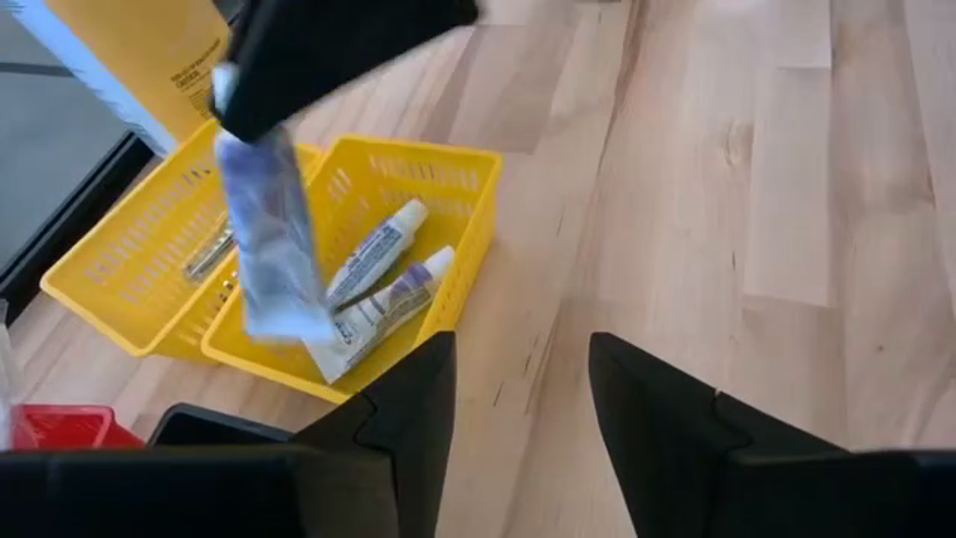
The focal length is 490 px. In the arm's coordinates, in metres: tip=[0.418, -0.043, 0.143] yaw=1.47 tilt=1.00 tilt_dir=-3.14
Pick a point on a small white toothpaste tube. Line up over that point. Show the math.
Small white toothpaste tube: pixel (369, 320)
Spot straight below the gripper: (554, 497)
Gap right in the picture ≈ -0.092 m
Gap up in the picture ≈ 0.087 m
Picture right, in the arm's axes = (cos(yaw), sin(yaw)) = (cos(1.47), sin(1.47)) = (0.101, 0.995)
Picture up, in the arm's axes = (-sin(yaw), cos(yaw)) = (-0.995, 0.101)
Move = gap right · picture right + gap up · picture up = -0.092 · (0.101, 0.995) + 0.087 · (-0.995, 0.101) = (-0.096, -0.083) m
Goal = tip + move = (0.418, -0.043) + (-0.096, -0.083) = (0.322, -0.126) m
Length of the move = √((-0.096)² + (-0.083)²) = 0.127 m
Lined up before moving (within 0.02 m)? 0.127 ≥ 0.02, so no
